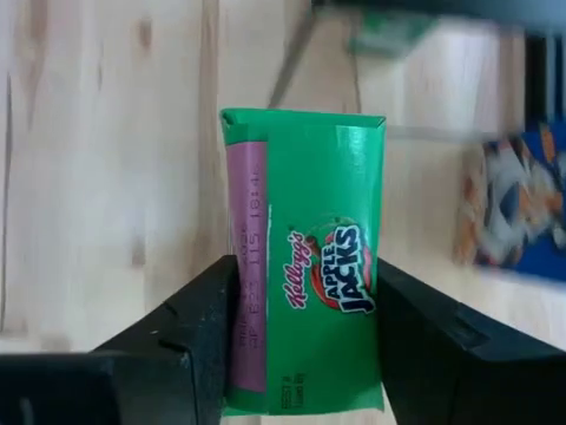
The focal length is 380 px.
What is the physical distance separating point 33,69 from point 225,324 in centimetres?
24.1

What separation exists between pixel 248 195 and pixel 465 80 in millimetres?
262

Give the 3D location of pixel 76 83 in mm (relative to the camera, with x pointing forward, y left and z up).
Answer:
(242, 133, 83)

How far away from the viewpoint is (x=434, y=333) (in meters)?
0.068

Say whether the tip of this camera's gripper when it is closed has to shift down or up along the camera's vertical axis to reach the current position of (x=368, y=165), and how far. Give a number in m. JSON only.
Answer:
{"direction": "up", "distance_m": 0.029}

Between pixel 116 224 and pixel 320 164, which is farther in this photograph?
pixel 116 224

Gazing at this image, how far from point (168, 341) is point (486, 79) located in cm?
30.7

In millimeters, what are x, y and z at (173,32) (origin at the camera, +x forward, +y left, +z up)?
(252, 72, 119)

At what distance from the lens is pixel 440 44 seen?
283mm

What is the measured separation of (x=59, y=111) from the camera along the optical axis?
0.787ft

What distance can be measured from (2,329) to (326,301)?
24.2 centimetres

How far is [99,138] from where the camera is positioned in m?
0.244

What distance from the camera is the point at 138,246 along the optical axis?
247mm

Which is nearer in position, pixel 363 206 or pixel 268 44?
pixel 363 206

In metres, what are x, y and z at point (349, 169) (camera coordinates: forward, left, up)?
(0.087, -0.015, 0.010)

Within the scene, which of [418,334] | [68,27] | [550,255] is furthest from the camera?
[68,27]

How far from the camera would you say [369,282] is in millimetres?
88

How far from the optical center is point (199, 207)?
0.254 m

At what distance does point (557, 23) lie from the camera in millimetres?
92

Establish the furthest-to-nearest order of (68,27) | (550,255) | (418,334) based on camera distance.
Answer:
(68,27) → (550,255) → (418,334)

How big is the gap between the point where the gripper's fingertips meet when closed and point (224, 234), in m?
0.153

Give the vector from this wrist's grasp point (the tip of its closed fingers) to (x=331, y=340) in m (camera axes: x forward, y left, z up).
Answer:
(-0.025, -0.004, -0.010)

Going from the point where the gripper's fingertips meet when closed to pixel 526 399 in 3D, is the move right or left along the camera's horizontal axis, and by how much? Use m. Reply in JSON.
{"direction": "right", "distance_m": 0.023}

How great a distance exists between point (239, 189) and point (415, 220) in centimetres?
16.9

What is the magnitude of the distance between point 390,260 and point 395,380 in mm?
149

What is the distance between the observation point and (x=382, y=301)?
89 mm
